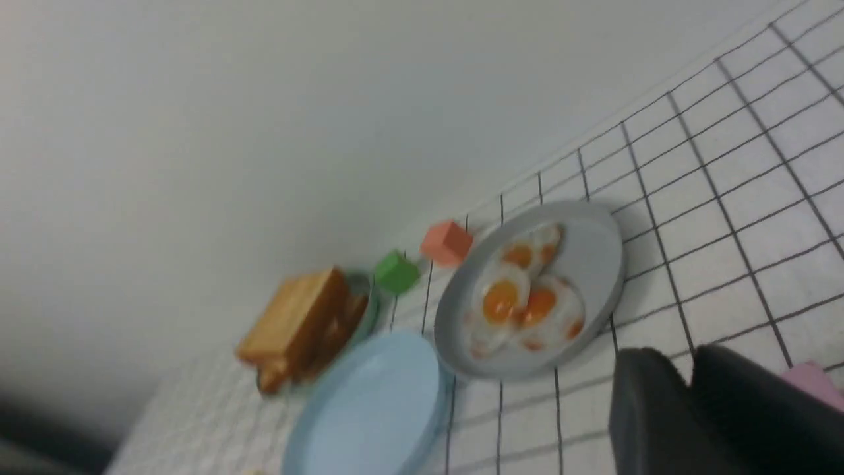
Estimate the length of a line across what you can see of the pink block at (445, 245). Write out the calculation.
Physical span ≈ 4.6 cm
Opposite edges: (434, 261), (459, 226)
Span in pixels = √((459 − 434)² + (261 − 226)²) = 43 px
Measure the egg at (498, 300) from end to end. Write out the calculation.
Physical span ≈ 8.3 cm
Opposite edges: (480, 357), (511, 264)
Span in pixels = √((511 − 480)² + (357 − 264)²) = 98 px
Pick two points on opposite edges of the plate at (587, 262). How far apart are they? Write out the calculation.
Physical span ≈ 18.1 cm
Opposite edges: (441, 361), (618, 231)
Span in pixels = √((618 − 441)² + (361 − 231)²) = 220 px
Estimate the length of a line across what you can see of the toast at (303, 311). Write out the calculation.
Physical span ≈ 12.2 cm
Opposite edges: (269, 361), (335, 267)
Span in pixels = √((335 − 269)² + (361 − 267)²) = 115 px
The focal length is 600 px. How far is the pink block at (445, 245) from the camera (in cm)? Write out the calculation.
Distance = focal length × physical span / span in pixels = 600 × 4.6 / 43 = 64.2 cm
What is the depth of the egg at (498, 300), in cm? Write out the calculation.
Distance = focal length × physical span / span in pixels = 600 × 8.3 / 98 = 50.8 cm
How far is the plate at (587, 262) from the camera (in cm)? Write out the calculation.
Distance = focal length × physical span / span in pixels = 600 × 18.1 / 220 = 49.4 cm
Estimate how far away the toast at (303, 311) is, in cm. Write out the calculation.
Distance = focal length × physical span / span in pixels = 600 × 12.2 / 115 = 63.7 cm
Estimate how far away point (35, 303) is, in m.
0.862
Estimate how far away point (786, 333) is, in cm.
34.0
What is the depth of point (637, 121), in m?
0.558
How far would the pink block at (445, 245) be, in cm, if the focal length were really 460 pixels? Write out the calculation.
Distance = focal length × physical span / span in pixels = 460 × 4.6 / 43 = 49.2 cm
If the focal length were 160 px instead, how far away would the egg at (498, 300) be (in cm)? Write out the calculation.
Distance = focal length × physical span / span in pixels = 160 × 8.3 / 98 = 13.6 cm
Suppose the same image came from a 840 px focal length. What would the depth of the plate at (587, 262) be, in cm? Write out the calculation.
Distance = focal length × physical span / span in pixels = 840 × 18.1 / 220 = 69.1 cm
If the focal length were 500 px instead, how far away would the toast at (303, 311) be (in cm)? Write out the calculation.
Distance = focal length × physical span / span in pixels = 500 × 12.2 / 115 = 53.0 cm
